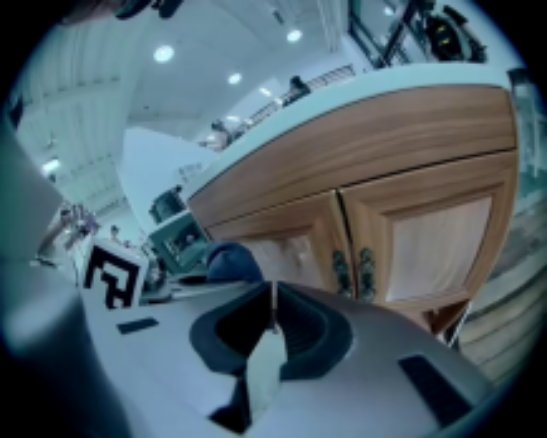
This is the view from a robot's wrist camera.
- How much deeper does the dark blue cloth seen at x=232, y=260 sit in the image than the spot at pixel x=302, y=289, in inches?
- 3.0in
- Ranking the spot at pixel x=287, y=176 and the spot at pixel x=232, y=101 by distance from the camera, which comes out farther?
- The spot at pixel x=232, y=101
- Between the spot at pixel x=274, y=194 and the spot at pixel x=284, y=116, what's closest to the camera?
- The spot at pixel x=284, y=116
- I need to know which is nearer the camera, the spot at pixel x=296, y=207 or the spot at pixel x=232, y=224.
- The spot at pixel x=296, y=207
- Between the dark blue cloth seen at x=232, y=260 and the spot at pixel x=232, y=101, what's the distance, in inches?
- 248.6in
